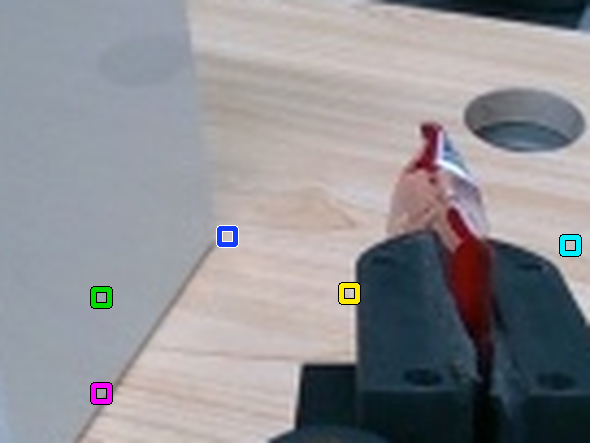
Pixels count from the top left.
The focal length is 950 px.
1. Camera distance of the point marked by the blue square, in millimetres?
about 340 millimeters
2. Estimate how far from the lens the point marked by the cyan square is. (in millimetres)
about 326 millimeters
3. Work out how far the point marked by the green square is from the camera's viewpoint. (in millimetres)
about 268 millimeters
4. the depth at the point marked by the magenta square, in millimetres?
about 277 millimeters
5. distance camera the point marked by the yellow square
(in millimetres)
about 313 millimeters
